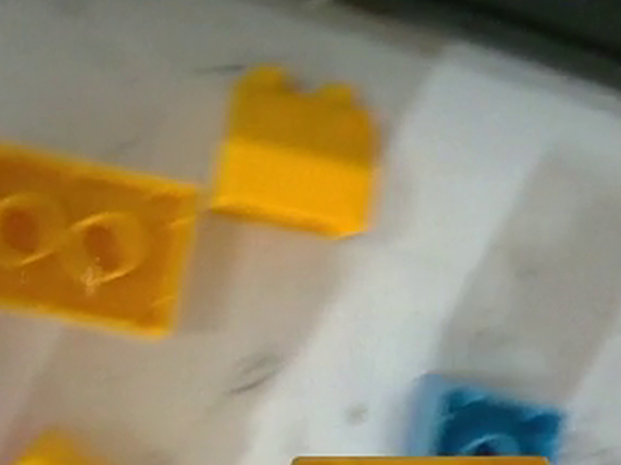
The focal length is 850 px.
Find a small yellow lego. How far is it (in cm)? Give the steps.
Location: (297, 163)
Opposite edges: (229, 135), (375, 167)
Apparent span = √((375 − 229)² + (167 − 135)²) = 149 px
Actual span ≈ 3.0 cm
Depth = focal length × actual span ÷ apparent span = 850 × 3.0 ÷ 149 = 17.1 cm
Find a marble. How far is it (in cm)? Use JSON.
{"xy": [576, 249], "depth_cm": 22.2}
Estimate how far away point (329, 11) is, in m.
0.203
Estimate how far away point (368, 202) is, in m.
0.174
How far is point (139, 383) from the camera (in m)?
0.191
